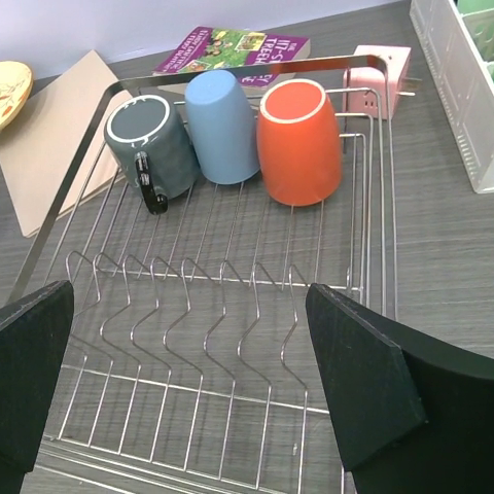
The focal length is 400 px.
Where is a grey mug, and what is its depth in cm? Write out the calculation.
Position in the image: (150, 140)
Opposite edges: (128, 101), (178, 195)
Size in pixels = √((178 − 128)² + (195 − 101)²) = 106 px
Actual size ≈ 11.7 cm
Depth = focal length × actual size ÷ size in pixels = 400 × 11.7 ÷ 106 = 44.2 cm
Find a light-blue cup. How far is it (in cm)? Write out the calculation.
Position in the image: (220, 124)
Opposite edges: (214, 70), (229, 184)
Size in pixels = √((229 − 214)² + (184 − 70)²) = 115 px
Actual size ≈ 12.2 cm
Depth = focal length × actual size ÷ size in pixels = 400 × 12.2 ÷ 115 = 42.4 cm
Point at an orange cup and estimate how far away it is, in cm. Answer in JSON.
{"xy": [301, 140], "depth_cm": 35.3}
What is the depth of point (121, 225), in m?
0.507
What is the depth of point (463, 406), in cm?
6.2
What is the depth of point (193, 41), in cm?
63.2
